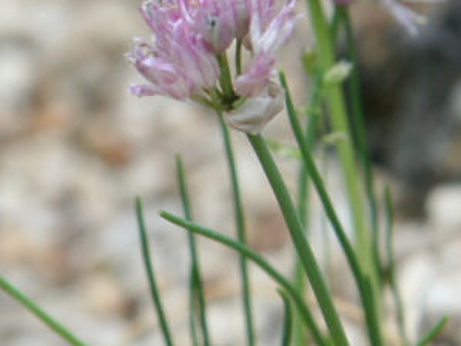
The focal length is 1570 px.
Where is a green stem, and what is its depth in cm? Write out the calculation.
Pixel: (361, 133)
Endpoints: (343, 6), (380, 284)
Size in pixels = √((380 - 343)² + (284 - 6)²) = 280 px
Actual size ≈ 5.2 cm
Distance from the camera = focal length · actual size / size in pixels = 1570 · 5.2 / 280 = 29.2 cm
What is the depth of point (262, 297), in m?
0.410
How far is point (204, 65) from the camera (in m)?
0.220
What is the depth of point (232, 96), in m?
0.223
